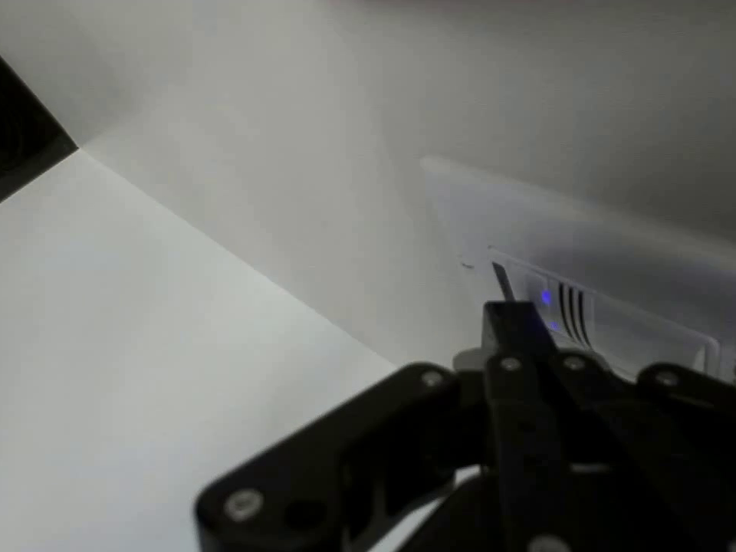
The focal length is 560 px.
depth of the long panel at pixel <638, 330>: 5.4 in
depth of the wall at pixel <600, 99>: 4.2 in
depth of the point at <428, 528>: 3.3 in
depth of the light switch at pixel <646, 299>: 5.1 in
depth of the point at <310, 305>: 16.9 in
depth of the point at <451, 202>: 6.7 in
